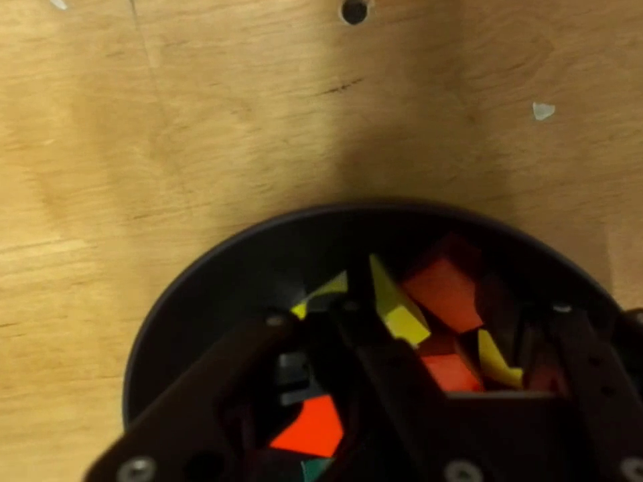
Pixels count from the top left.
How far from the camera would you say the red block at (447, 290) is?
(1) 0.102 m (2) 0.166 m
(2)

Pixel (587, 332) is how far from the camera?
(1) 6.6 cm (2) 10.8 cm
(2)

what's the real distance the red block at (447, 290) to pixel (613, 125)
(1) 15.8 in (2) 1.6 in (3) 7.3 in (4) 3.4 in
(4)

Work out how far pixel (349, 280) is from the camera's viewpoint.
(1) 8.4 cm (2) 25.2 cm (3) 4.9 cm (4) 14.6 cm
(4)

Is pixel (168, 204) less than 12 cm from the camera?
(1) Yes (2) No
(2)

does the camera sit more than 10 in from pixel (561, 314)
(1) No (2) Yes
(1)

